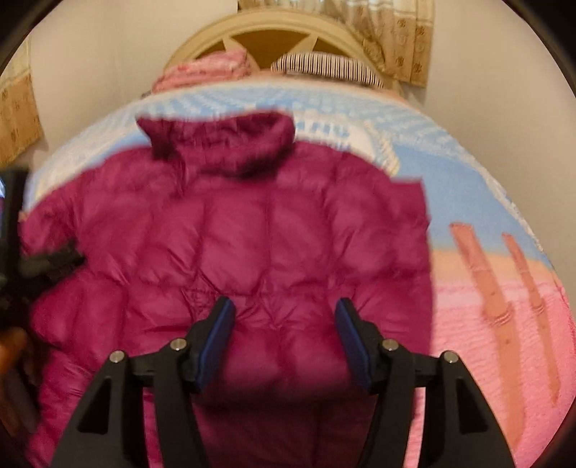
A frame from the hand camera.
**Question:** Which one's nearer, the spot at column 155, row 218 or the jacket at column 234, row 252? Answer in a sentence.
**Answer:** From the camera's viewpoint, the closer of the spot at column 155, row 218 and the jacket at column 234, row 252 is the jacket at column 234, row 252.

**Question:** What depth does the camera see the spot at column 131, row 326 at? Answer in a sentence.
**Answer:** The spot at column 131, row 326 lies at roughly 10.3 cm from the camera.

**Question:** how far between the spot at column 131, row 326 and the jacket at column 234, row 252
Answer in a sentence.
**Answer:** Measured in 3D, the distance from the spot at column 131, row 326 to the jacket at column 234, row 252 is 8.2 cm.

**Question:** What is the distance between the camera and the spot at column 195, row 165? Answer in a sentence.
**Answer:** Judging by eye, the spot at column 195, row 165 is 23.0 cm from the camera.

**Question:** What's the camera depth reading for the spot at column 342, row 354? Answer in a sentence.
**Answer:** Judging by eye, the spot at column 342, row 354 is 10.1 cm from the camera.

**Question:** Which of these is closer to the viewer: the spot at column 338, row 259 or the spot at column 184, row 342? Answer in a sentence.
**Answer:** Between the spot at column 338, row 259 and the spot at column 184, row 342, the one more in the foreground is the spot at column 184, row 342.

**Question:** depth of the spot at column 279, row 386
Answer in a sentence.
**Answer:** The estimated depth of the spot at column 279, row 386 from the camera is 9.2 cm.

